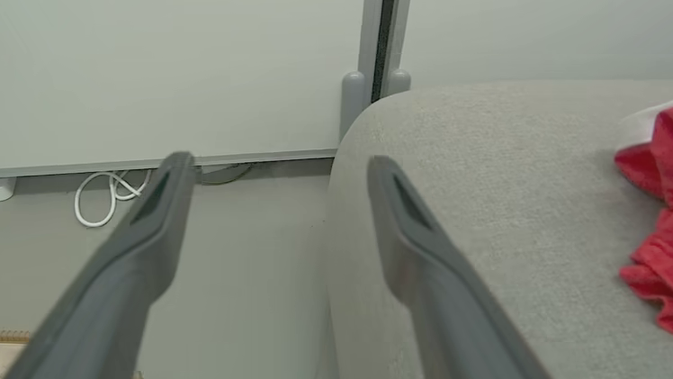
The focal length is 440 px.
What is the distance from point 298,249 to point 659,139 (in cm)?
56.8

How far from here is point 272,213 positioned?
0.825 m

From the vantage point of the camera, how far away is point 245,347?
62.2 centimetres

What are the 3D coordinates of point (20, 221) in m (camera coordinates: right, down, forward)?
(-0.588, 0.064, 0.757)

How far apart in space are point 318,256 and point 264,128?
248mm

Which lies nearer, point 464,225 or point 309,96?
point 464,225

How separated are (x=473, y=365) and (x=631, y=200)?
0.323 meters

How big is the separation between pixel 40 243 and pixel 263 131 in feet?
1.445

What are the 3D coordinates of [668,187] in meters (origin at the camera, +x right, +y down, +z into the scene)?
(0.197, -0.002, 0.281)

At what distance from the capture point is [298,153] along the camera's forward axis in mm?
848

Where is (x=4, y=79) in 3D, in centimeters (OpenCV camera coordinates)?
(-54.4, -17.7, 64.2)

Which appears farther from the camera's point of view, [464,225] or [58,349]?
[464,225]

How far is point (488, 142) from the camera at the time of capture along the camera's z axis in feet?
1.288

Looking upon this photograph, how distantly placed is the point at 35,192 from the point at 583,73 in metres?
1.073

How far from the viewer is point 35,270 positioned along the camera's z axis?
683 mm

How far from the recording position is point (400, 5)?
689mm

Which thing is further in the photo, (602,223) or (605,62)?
(605,62)

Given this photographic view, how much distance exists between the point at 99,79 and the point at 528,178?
2.132ft

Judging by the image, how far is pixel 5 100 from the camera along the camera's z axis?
66.5 cm

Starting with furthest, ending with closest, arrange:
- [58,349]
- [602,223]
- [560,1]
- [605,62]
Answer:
1. [605,62]
2. [560,1]
3. [602,223]
4. [58,349]

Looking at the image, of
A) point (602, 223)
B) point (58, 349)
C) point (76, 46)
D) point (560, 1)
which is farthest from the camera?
point (560, 1)

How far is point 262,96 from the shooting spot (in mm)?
753

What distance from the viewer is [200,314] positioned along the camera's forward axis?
654mm
